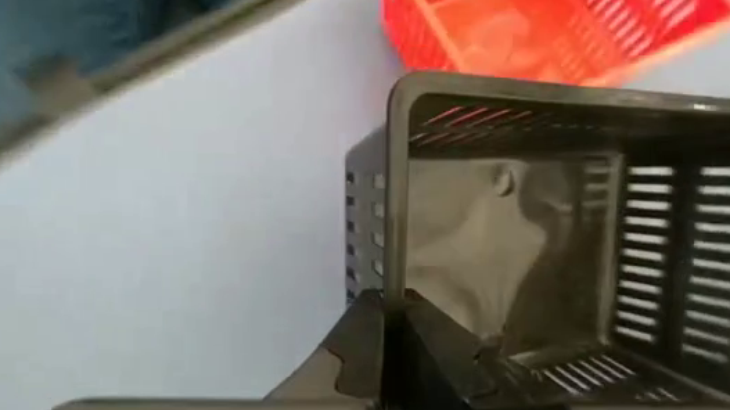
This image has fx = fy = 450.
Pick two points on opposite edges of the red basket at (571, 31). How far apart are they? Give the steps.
Actual span ≈ 16.7 cm
Opposite edges: (387, 31), (716, 31)
Span in the image = 716 - 387 = 329 px
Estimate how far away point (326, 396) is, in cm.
5.8
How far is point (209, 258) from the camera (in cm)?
21.1
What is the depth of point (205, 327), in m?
0.20
